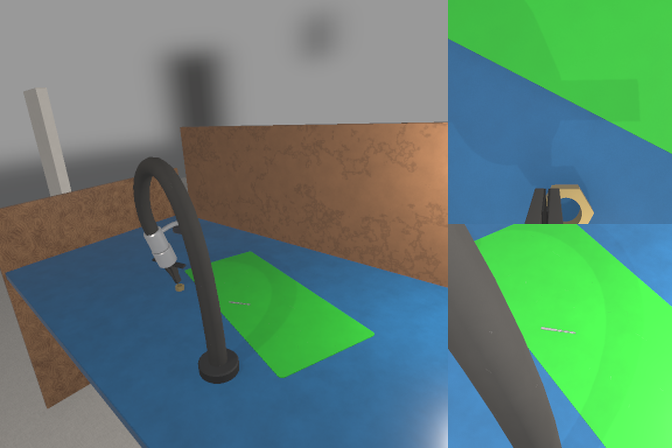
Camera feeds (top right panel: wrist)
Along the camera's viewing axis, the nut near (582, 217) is 6 inches out.
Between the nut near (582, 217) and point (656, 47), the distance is 4 inches.
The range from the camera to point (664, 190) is 7 inches.
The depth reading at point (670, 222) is 7 inches.
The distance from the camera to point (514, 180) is 7 inches.
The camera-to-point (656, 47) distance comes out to 7 inches.
